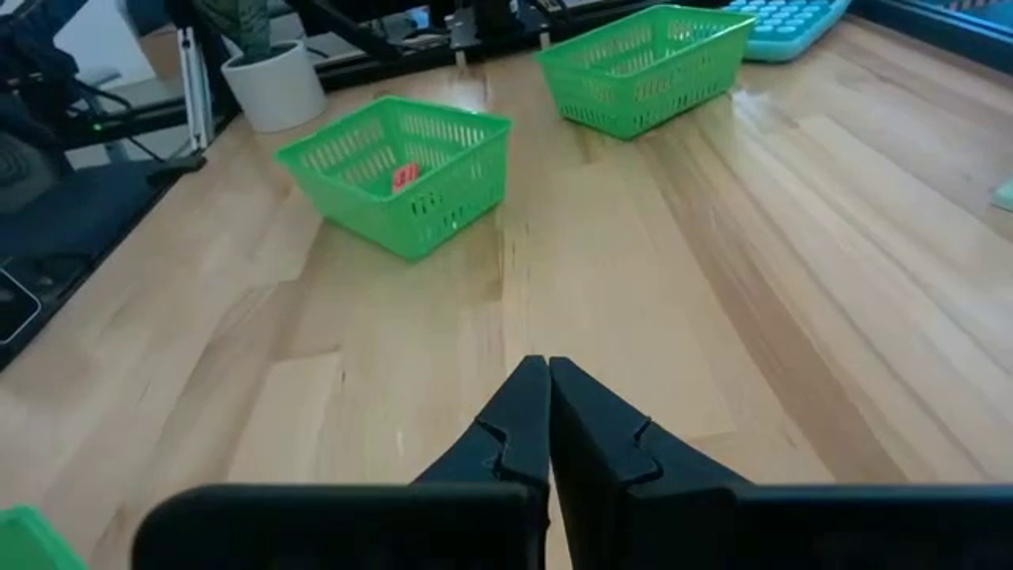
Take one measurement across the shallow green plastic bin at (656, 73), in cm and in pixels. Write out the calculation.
Physical span: about 16.0 cm
Edges: (558, 105), (749, 29)
Span in pixels = sqrt((749 - 558)^2 + (105 - 29)^2) = 206 px
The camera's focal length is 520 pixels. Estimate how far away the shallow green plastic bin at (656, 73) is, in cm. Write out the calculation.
Distance from the camera = focal length * physical span / span in pixels = 520 * 16.0 / 206 = 40.4 cm
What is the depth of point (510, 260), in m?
0.316
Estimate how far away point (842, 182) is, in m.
0.313
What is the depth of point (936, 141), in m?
0.327
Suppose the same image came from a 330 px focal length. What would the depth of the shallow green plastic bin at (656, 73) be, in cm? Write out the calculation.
Distance from the camera = focal length * physical span / span in pixels = 330 * 16.0 / 206 = 25.6 cm
